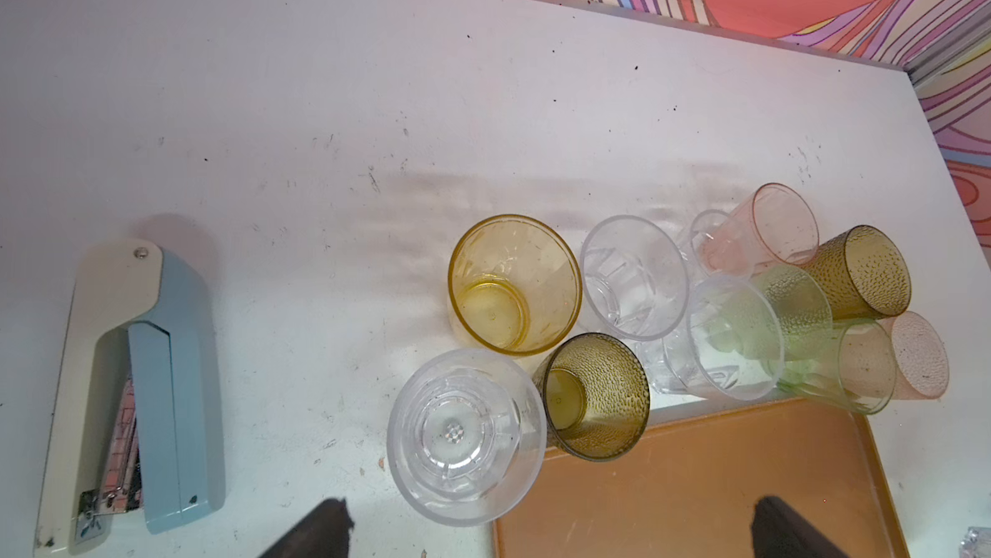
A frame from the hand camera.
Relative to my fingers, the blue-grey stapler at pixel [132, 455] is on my left.
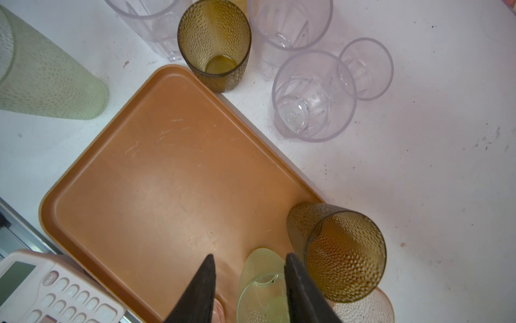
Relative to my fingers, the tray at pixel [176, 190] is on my left.
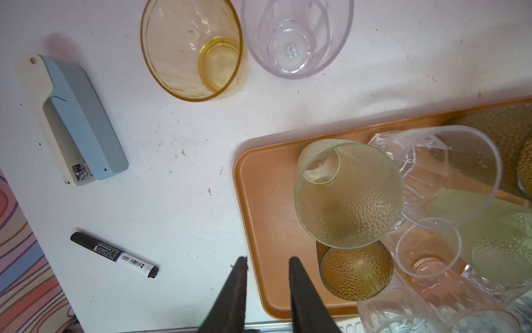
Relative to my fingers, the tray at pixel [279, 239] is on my right.
